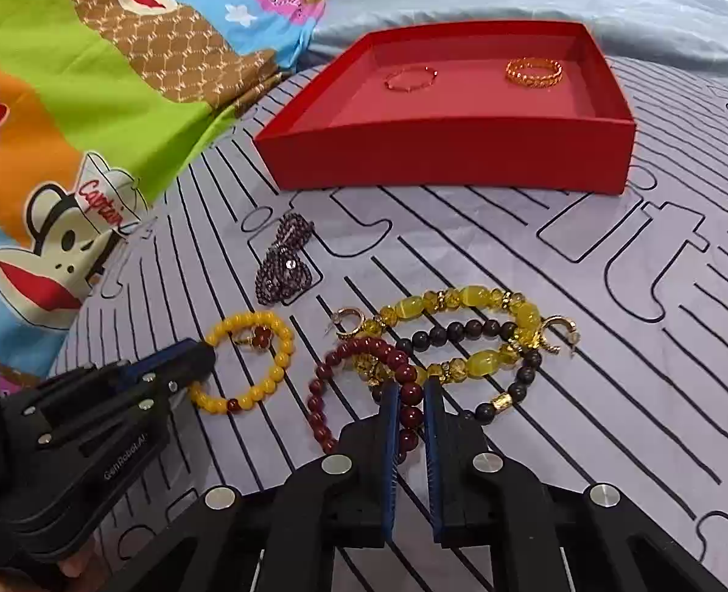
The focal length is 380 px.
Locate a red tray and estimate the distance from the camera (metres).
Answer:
(453, 157), 0.201 metres

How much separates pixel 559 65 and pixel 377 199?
239 millimetres

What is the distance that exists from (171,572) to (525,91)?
365mm

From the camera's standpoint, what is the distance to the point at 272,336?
19.9 centimetres

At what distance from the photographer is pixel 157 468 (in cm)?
17.1

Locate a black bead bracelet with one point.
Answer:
(526, 370)

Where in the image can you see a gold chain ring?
(534, 70)

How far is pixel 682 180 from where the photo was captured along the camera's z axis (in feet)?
0.556

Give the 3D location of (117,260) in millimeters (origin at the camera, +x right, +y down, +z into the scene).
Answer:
(-243, -34, 310)

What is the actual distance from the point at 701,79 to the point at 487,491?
47.1 centimetres

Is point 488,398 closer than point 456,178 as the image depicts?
Yes

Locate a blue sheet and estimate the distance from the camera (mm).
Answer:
(624, 11), 318 mm

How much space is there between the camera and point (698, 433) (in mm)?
99

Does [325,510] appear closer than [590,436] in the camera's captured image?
Yes

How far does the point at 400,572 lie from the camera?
0.113 metres

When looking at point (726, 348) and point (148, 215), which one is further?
point (148, 215)

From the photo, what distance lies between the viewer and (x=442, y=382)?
15.4 centimetres

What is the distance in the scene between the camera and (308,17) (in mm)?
526

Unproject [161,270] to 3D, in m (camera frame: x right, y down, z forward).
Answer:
(-0.163, -0.020, 0.271)

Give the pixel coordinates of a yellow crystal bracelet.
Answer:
[472, 300]

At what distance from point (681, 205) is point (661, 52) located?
0.352 metres

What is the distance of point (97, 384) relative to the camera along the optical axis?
156mm

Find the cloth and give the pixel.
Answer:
(715, 346)
